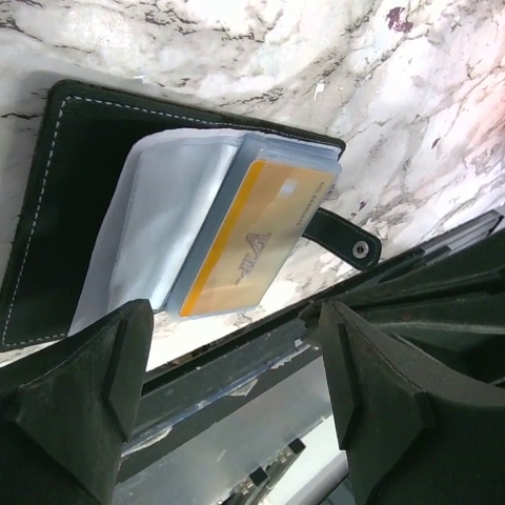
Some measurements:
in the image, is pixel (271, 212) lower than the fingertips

No.

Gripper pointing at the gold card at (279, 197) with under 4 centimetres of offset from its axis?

Yes.

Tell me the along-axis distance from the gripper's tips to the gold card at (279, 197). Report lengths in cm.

Roughly 5.3 centimetres ahead of the tips.

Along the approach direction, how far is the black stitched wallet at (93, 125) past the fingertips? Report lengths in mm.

That'd be 20 millimetres.

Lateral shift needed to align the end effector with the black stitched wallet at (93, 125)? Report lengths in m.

Best guess: 0.038 metres to the left.

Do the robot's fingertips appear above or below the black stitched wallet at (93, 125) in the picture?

In the picture, the robot's fingertips are below the black stitched wallet at (93, 125).

